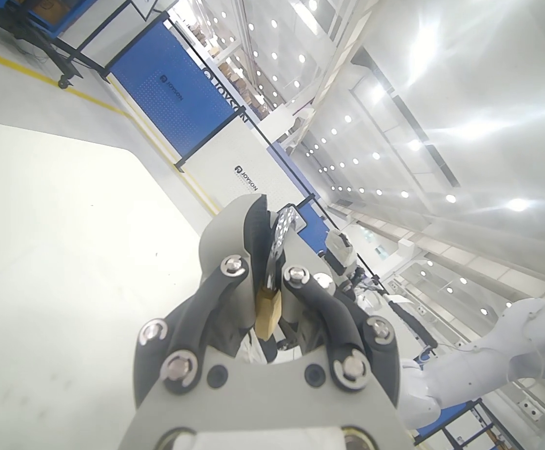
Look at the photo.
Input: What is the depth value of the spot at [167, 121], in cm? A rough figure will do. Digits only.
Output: 289
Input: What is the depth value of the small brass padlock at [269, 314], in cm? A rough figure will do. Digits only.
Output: 11
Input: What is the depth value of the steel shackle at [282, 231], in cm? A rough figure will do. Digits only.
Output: 12
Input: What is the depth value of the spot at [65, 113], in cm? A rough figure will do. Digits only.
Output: 167
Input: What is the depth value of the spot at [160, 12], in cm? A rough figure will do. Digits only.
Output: 256
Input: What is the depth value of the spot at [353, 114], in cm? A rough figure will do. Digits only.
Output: 602
